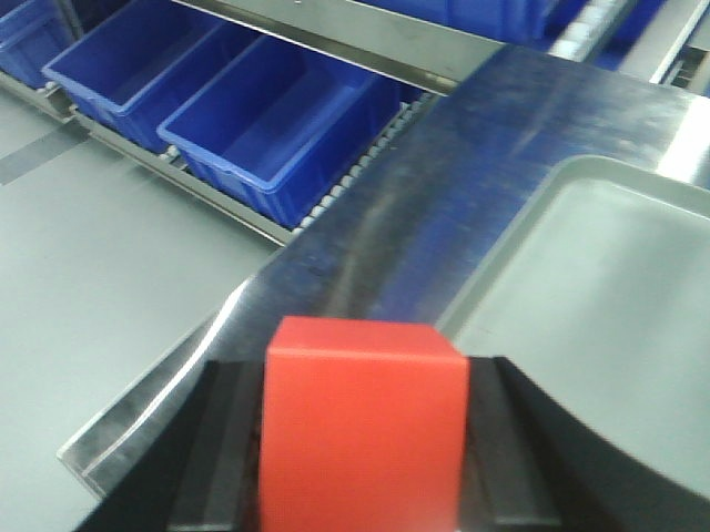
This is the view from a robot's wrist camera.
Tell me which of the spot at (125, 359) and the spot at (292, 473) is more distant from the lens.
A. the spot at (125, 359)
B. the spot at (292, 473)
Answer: A
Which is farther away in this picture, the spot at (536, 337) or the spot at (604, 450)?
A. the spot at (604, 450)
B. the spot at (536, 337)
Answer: B
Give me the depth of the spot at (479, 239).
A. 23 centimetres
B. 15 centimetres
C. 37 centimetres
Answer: C
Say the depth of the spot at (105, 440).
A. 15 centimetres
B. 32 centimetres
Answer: B
